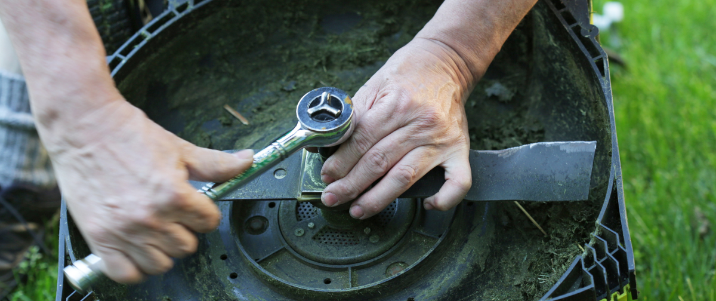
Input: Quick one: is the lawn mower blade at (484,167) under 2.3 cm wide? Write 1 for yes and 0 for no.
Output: 0
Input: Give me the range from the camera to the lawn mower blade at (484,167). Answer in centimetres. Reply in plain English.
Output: The camera sees the lawn mower blade at (484,167) at a depth of 57.4 cm.
